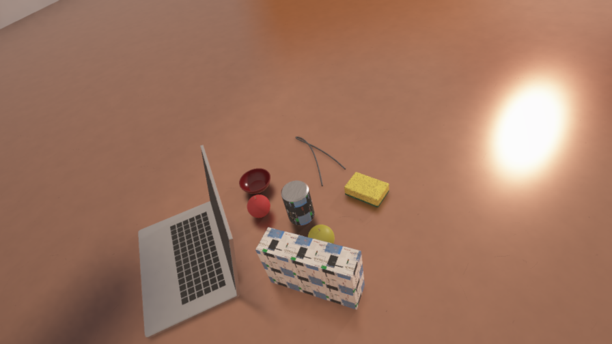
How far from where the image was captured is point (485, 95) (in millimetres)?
1235

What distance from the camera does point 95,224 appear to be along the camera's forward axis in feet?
3.63

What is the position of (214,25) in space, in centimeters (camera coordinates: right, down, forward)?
(-54.9, -88.2, 212.6)

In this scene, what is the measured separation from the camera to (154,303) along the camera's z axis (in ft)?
2.84

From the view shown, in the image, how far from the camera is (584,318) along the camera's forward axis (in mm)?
697

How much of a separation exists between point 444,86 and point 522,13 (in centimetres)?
68.1

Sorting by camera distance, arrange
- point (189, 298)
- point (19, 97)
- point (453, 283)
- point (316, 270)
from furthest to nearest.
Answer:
point (19, 97)
point (189, 298)
point (453, 283)
point (316, 270)

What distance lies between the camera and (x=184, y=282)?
0.89 m

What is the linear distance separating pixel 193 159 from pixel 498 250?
97.8 cm

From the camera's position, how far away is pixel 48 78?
197.9 centimetres

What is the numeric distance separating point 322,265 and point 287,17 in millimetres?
1706

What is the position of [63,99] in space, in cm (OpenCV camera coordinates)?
(-120.7, -35.9, 176.1)

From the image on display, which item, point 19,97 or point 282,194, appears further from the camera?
point 19,97

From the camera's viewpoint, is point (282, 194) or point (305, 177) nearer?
point (282, 194)

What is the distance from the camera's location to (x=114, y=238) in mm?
1054

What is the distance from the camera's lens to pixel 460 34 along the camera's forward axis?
5.120 feet

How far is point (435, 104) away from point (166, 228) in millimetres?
979
